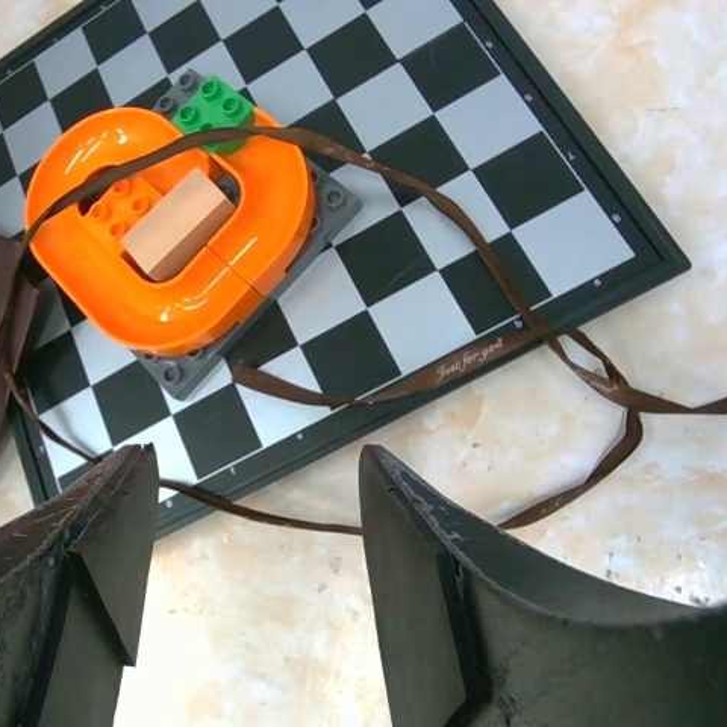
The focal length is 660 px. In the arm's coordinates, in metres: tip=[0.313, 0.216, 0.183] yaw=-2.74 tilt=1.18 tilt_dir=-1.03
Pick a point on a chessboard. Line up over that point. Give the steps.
Chessboard: at (409, 76)
Where the gripper would land: (376, 512)
Offset right in the image ≈ 0.032 m
Offset up in the image ≈ 0.205 m
Image right, in the arm's axes = (cos(yaw), sin(yaw)) = (cos(-2.74), sin(-2.74)) = (-0.920, -0.391)
Image up, in the arm's axes = (-sin(yaw), cos(yaw)) = (0.391, -0.920)
Move = offset right × image right + offset up × image up = 0.032 × (-0.920, -0.391) + 0.205 × (0.391, -0.920) = (0.051, -0.201) m
Target = tip + move = (0.313, 0.216) + (0.051, -0.201) = (0.364, 0.015) m
Distance to move = √(0.051² + (-0.201)²) = 0.207 m
Lined up before the move (within 0.02 m)? 0.207 ≥ 0.02, so no
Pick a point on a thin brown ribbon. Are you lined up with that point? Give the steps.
Thin brown ribbon: at (480, 352)
Where the gripper would land: (376, 512)
Offset right in the image ≈ 0.052 m
Offset up in the image ≈ 0.059 m
Image right, in the arm's axes = (cos(yaw), sin(yaw)) = (cos(-2.74), sin(-2.74)) = (-0.920, -0.391)
Image up, in the arm's axes = (-sin(yaw), cos(yaw)) = (0.391, -0.920)
Move = offset right × image right + offset up × image up = 0.052 × (-0.920, -0.391) + 0.059 × (0.391, -0.920) = (-0.025, -0.075) m
Target = tip + move = (0.313, 0.216) + (-0.025, -0.075) = (0.288, 0.141) m
Distance to move = √((-0.025)² + (-0.075)²) = 0.079 m
Lined up (within 0.02 m)? 0.079 ≥ 0.02, so no
